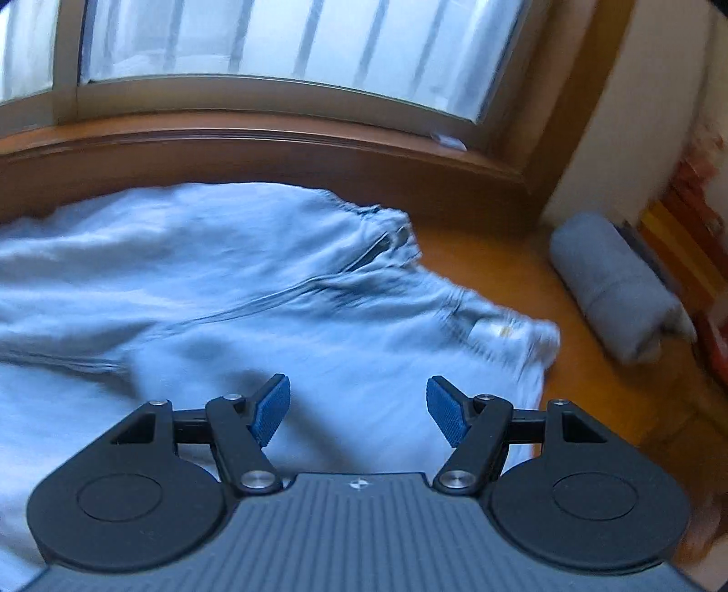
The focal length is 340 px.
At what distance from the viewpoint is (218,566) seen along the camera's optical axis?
0.116ft

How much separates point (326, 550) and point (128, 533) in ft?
0.113

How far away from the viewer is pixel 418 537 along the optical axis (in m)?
0.045

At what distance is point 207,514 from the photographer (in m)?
0.045

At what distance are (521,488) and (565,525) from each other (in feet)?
0.039

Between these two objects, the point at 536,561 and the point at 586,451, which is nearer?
the point at 536,561

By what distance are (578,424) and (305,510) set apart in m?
0.070

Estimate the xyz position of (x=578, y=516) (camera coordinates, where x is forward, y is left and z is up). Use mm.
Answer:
(43, -37, -36)

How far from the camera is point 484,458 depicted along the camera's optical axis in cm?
6.4

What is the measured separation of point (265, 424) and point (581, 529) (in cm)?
8.4

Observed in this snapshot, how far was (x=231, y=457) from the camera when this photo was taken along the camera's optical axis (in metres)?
0.063

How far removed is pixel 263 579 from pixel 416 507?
1.12 inches

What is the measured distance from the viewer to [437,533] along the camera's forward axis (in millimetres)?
45

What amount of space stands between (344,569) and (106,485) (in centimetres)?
5.0

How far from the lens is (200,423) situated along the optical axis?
78mm

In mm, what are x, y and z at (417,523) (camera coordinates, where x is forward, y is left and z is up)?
(48, -8, -35)

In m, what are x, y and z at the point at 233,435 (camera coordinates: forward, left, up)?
(0.071, 0.032, -0.029)

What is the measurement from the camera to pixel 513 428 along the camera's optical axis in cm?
8.2

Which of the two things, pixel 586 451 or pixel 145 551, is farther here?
pixel 586 451

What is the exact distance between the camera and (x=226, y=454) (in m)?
0.064
